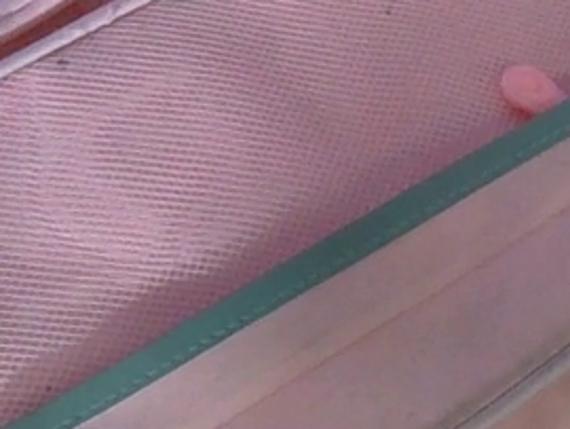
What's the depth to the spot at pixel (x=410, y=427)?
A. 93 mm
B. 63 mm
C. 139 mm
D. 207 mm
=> D
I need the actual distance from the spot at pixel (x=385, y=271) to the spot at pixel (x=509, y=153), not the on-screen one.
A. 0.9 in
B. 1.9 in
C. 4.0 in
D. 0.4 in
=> B
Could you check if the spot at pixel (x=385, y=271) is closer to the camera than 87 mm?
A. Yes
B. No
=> B
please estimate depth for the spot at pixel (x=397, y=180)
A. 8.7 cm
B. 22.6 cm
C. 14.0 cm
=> B
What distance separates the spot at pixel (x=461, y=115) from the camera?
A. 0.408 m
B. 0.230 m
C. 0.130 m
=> B
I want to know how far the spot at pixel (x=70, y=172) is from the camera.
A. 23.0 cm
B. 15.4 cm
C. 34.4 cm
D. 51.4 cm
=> A
